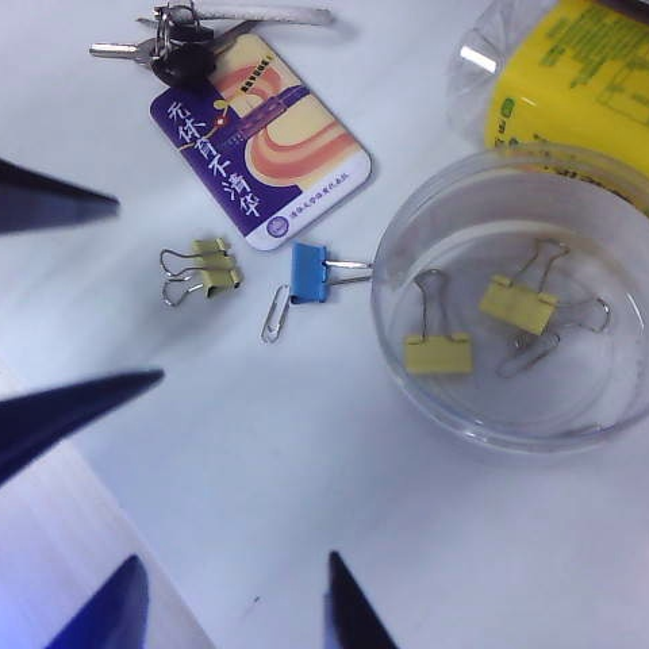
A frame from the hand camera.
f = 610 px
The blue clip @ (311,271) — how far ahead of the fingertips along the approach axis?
179 millimeters.
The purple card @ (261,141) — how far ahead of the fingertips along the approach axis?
238 millimeters.
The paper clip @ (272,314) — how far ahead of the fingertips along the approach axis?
174 millimeters.
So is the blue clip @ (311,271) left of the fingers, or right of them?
Right.
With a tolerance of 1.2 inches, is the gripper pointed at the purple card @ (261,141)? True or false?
True.
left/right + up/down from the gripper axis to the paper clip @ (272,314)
Left by 6 millimeters, down by 59 millimeters.
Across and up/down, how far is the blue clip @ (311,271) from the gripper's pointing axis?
Right by 12 millimeters, down by 40 millimeters.
